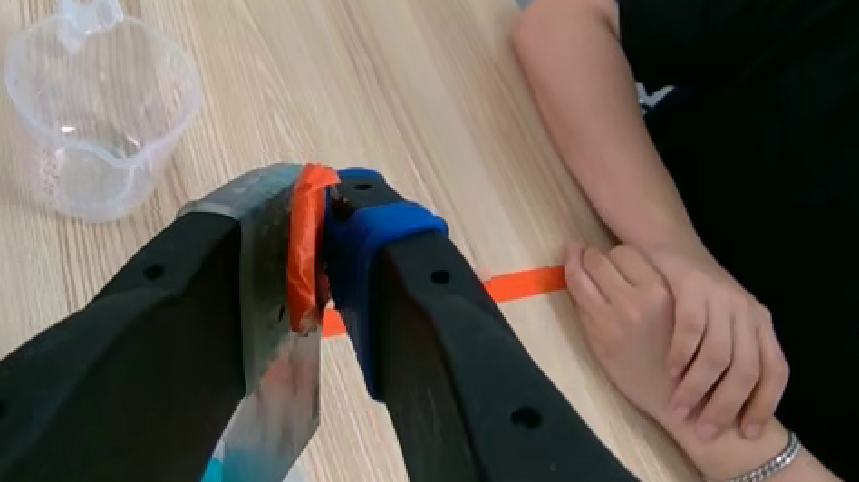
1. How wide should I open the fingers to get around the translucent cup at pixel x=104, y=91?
about 0.094 metres
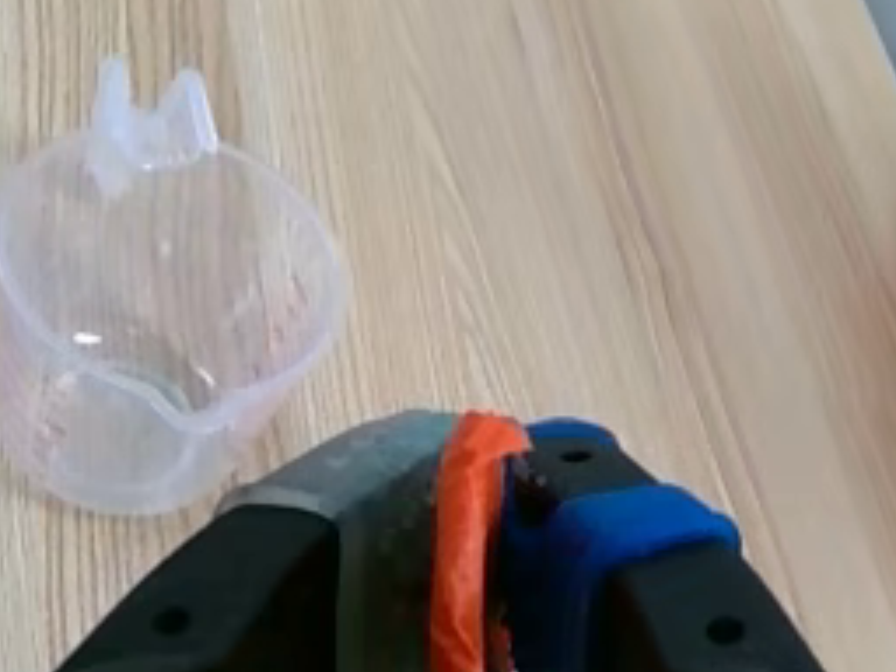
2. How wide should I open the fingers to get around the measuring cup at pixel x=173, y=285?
about 0.092 metres
